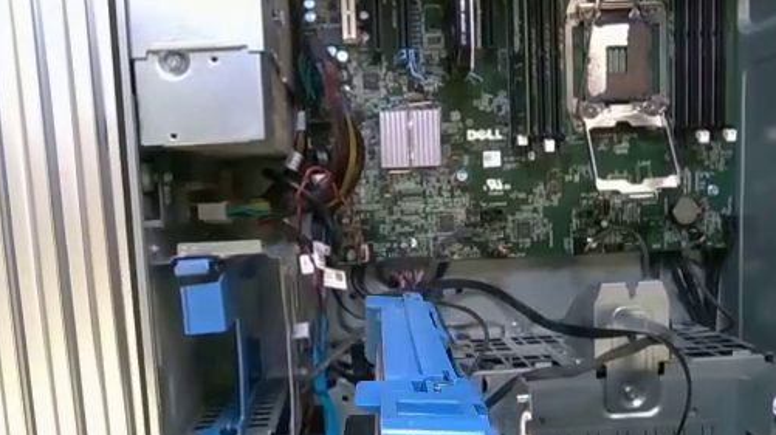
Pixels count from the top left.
The depth of the square silver processor chip is 0.46 metres.
To fit around the square silver processor chip, the fingers should spread 0.04 metres.
